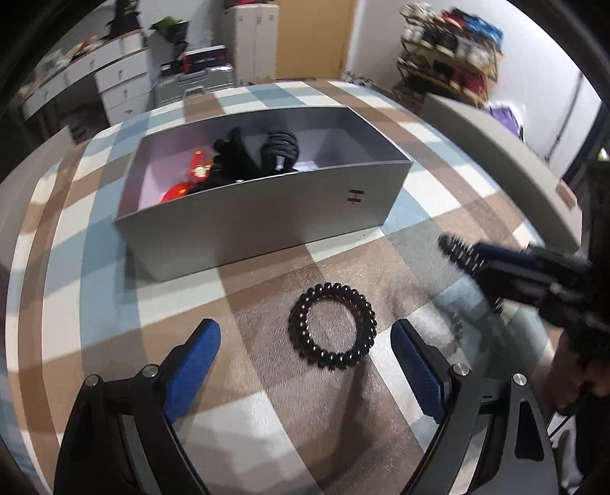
Camera distance of point (187, 206)? Tell me briefly. Point (187, 206) sits 10.0 centimetres from the camera.
Any idea how far point (275, 87) is from point (220, 133)? Tell me briefly. The direct distance between point (275, 87) and point (220, 133) works out to 31.6 centimetres.
is the camera less than 9 centimetres away from point (378, 252) nope
Please tell me the depth of point (220, 133) as seen from the camera. Tell me briefly. Measured from the camera, point (220, 133) is 15.9 centimetres away.
Which has the larger depth value, point (407, 81) or point (424, 193)? Tell me briefly. From the camera's viewpoint, the farther of point (407, 81) and point (424, 193) is point (407, 81).
Answer this for the image: point (308, 233) closer to the camera than point (275, 87)? yep
Can you estimate how far point (424, 193) is from point (308, 233)? Tell me briefly. Straight-line distance, point (308, 233) to point (424, 193): 14.7 centimetres.
Between point (187, 206) and point (407, 81), what's the distance? Tell me briefly. As the crow flies, point (187, 206) to point (407, 81) is 181.4 centimetres.
